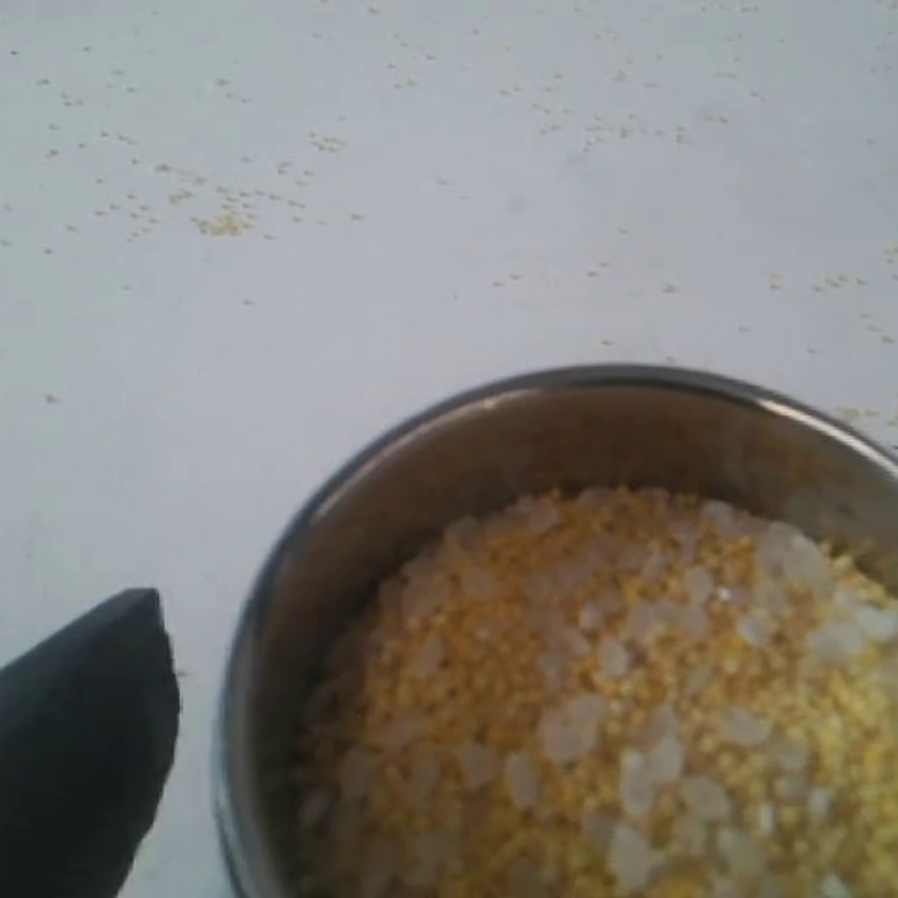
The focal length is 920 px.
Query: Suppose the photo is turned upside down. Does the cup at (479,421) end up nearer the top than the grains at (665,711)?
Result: No
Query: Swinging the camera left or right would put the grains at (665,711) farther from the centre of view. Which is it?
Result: Left
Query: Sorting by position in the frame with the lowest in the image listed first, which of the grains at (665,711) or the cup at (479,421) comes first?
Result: The grains
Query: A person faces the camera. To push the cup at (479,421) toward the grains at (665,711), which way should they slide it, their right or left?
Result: Left
